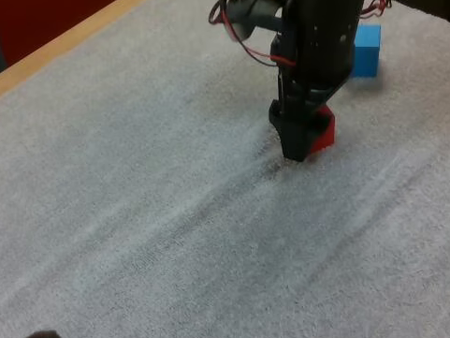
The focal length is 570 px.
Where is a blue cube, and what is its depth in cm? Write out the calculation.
Pixel: (367, 50)
Edges: (364, 78), (369, 24)
Size in the image = √((369 − 364)² + (78 − 24)²) = 54 px
Real size ≈ 5.6 cm
Distance = focal length × real size ÷ size in the image = 570 × 5.6 ÷ 54 = 59.1 cm
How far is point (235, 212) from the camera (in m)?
0.533
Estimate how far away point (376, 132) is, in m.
0.581
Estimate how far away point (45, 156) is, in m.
0.602
